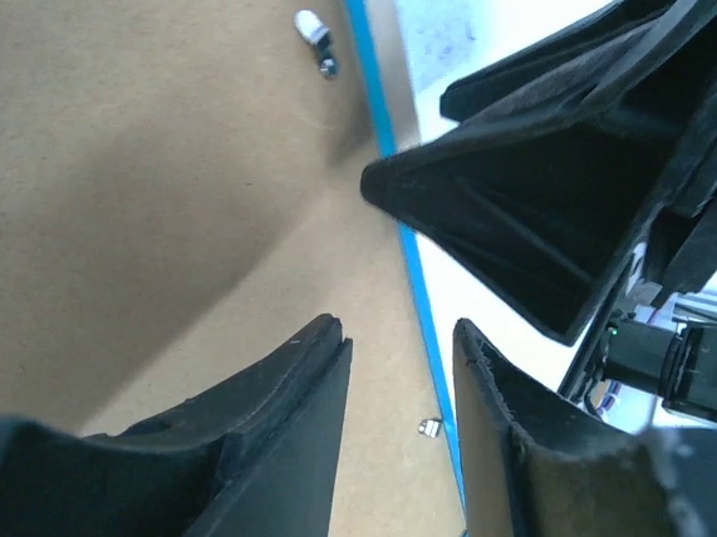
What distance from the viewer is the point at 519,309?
0.151 metres

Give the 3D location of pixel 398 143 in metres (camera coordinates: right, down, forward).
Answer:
(0.017, -0.051, 0.219)

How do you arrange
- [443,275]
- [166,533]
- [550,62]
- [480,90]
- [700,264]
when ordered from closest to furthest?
[166,533] < [700,264] < [550,62] < [480,90] < [443,275]

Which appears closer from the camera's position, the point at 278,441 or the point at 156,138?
the point at 278,441

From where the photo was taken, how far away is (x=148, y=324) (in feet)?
0.502

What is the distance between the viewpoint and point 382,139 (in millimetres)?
207

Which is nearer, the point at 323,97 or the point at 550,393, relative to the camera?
the point at 550,393

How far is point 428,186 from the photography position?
158 mm

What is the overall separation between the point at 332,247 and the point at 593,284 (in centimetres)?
9.4

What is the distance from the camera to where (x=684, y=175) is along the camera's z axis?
0.110 m

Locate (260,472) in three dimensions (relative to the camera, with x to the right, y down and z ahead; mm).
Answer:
(-13, 27, 73)

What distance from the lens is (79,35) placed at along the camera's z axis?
4.91 inches

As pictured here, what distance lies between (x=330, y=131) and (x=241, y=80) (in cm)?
3.8

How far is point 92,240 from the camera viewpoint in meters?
0.137

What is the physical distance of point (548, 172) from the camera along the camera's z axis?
13.3cm

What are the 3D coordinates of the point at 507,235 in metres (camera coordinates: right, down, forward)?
(0.042, -0.009, 0.150)

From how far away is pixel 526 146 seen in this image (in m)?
0.132

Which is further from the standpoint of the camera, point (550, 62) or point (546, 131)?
point (550, 62)

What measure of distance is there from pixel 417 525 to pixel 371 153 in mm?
205

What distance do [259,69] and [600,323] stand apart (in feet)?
1.384

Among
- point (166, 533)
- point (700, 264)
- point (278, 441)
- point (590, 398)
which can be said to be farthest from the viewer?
point (590, 398)

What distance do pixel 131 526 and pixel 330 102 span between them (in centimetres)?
15.6

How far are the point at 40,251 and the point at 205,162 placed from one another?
4.6cm
